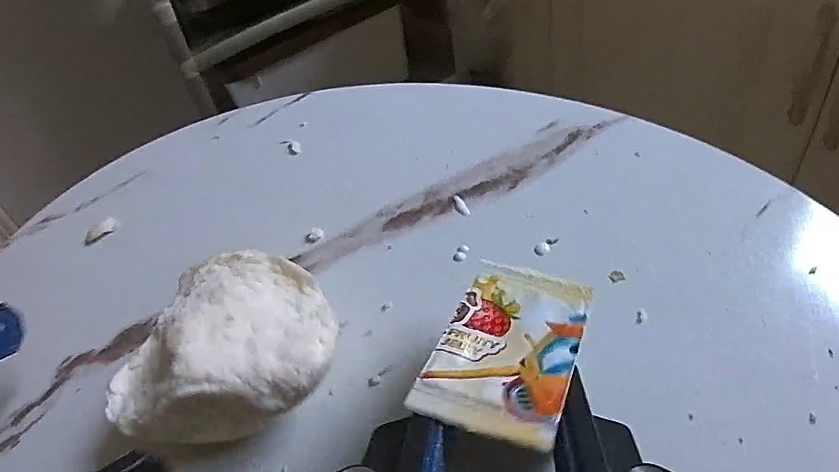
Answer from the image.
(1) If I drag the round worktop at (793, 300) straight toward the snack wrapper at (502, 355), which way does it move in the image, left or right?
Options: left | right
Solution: left
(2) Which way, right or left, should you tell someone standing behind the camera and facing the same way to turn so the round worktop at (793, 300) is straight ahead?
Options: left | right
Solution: right
